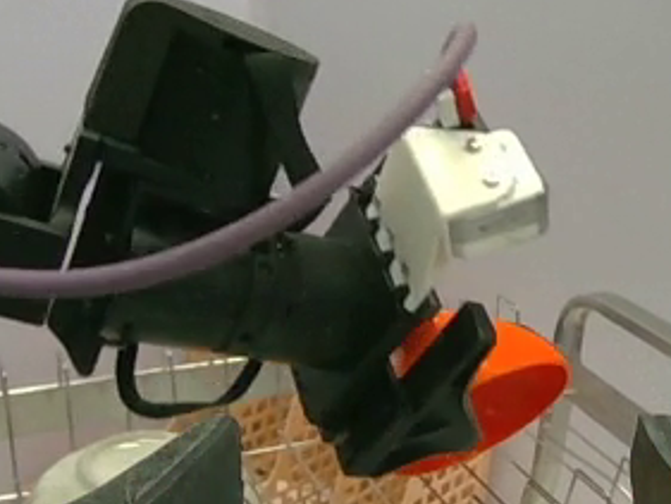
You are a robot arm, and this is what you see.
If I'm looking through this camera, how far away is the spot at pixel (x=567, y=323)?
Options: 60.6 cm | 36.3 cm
60.6 cm

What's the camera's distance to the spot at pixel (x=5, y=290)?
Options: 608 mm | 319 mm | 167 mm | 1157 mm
319 mm

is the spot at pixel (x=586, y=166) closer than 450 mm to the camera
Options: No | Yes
No

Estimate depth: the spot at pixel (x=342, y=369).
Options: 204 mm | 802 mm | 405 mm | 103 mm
405 mm

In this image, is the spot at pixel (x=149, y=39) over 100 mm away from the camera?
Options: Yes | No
Yes

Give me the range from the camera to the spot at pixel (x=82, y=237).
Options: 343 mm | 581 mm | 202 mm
343 mm

